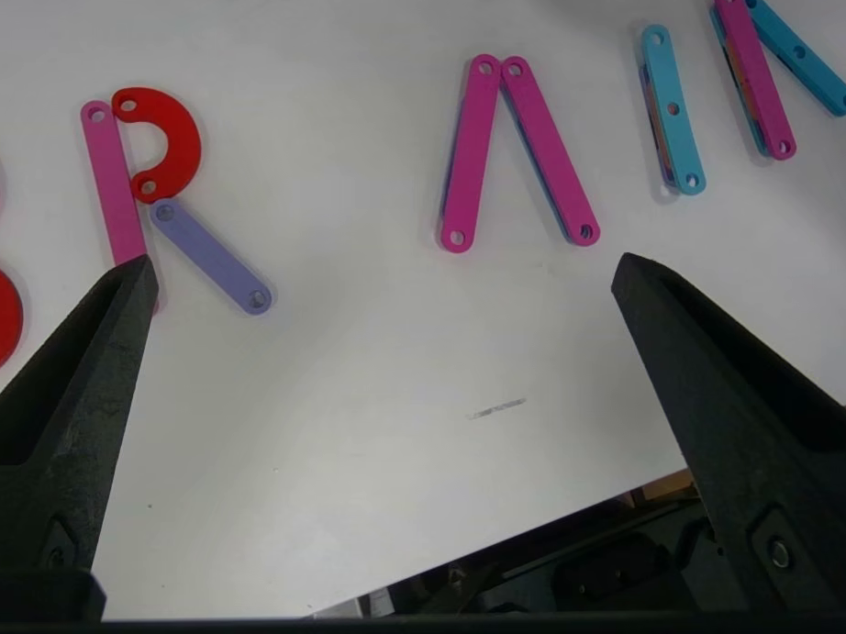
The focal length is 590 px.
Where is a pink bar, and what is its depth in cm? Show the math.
Pixel: (549, 153)
Endpoints: (507, 58), (589, 245)
Size in pixels = sqrt((589 - 507)^2 + (245 - 58)^2) = 204 px
Actual size: about 13.3 cm
Depth = focal length * actual size / size in pixels = 590 * 13.3 / 204 = 38.5 cm
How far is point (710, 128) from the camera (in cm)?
41.0
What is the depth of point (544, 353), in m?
0.368
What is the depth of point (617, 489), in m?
0.363
